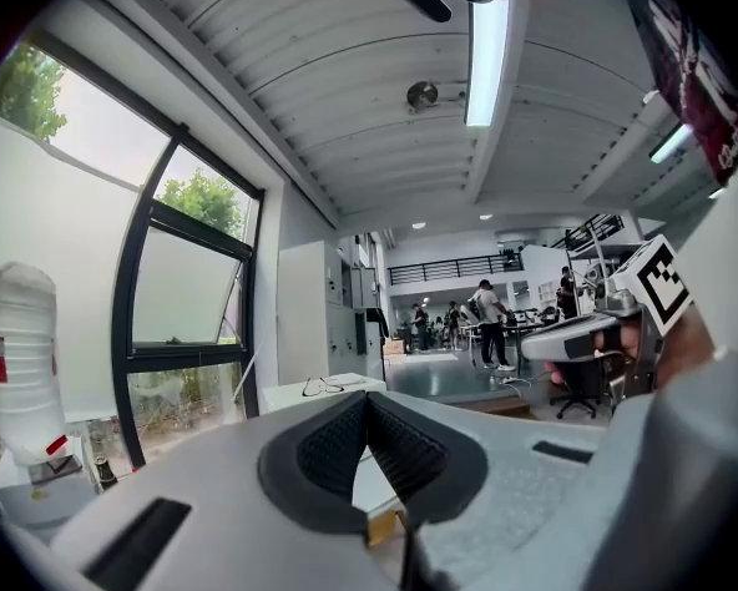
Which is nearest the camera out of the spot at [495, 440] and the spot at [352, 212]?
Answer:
the spot at [495, 440]
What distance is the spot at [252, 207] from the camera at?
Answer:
1.52 m
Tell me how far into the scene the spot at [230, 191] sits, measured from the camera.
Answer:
1.28 m
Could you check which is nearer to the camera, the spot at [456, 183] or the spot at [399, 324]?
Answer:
the spot at [456, 183]
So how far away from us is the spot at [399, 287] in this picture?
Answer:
5.07 m
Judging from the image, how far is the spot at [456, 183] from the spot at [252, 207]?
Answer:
2.37 m
